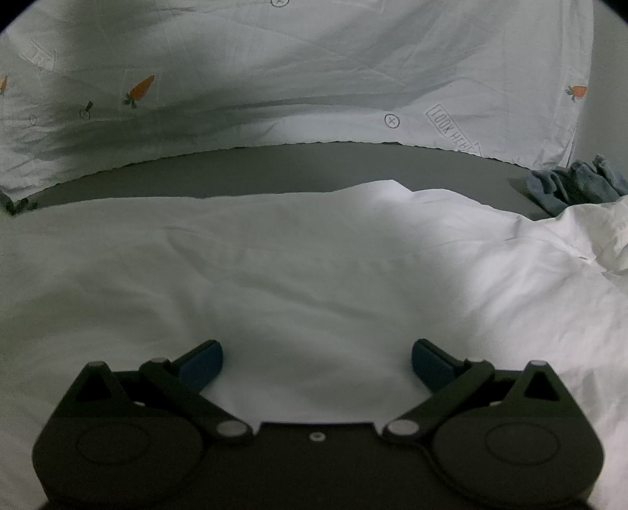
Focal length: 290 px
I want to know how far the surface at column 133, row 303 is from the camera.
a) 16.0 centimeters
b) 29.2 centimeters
a
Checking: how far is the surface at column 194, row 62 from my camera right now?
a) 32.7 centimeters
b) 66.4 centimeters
a
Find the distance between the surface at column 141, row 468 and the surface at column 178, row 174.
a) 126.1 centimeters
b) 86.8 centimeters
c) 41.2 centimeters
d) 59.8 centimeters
c
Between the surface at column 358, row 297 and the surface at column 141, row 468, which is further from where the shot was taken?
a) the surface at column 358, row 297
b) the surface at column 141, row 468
a
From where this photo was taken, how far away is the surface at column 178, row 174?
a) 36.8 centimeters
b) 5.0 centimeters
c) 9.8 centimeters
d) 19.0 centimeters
a
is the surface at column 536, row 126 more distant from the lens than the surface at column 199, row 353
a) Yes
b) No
a
